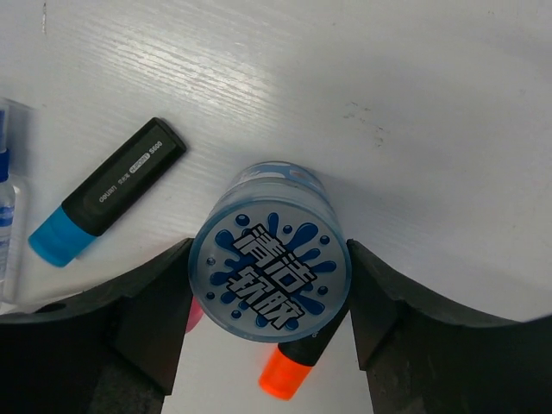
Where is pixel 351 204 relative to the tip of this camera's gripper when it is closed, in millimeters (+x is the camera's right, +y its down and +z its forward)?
(44, -19, 43)

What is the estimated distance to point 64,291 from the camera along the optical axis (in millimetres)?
212

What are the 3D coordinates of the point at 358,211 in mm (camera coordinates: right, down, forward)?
(43, 4, 193)

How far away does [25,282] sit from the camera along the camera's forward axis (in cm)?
21.1

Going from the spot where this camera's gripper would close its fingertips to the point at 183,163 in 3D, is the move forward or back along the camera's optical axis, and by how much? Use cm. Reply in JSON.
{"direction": "forward", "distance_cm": 3.7}

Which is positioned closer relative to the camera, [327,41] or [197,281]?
[197,281]

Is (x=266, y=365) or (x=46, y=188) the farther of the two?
(x=266, y=365)

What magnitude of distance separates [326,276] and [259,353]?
149mm

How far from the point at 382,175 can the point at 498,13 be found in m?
0.095

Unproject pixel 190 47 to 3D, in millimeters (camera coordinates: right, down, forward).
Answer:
(-47, -79, 169)

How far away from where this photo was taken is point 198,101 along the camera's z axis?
0.177 m

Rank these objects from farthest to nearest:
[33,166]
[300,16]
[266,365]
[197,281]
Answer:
1. [266,365]
2. [33,166]
3. [300,16]
4. [197,281]

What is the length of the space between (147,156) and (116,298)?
11.3 centimetres

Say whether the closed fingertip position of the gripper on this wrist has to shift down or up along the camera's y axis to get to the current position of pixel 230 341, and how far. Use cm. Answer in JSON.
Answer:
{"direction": "down", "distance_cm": 7.0}

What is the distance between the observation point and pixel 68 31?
0.167m

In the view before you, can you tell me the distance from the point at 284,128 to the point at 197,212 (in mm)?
69

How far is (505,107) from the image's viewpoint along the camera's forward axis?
0.175m

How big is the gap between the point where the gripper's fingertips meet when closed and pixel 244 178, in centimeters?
4.0

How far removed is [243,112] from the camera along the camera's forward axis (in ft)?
0.584

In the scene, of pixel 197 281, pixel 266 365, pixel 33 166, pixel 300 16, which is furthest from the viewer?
pixel 266 365

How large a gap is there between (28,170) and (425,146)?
221 mm

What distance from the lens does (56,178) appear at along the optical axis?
0.190m

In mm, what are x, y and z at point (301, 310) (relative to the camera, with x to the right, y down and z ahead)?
(7, 42, 133)

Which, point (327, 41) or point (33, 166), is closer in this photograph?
point (327, 41)

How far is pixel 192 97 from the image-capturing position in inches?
6.93

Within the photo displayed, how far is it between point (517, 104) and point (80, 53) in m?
0.227

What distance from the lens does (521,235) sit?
0.643 ft
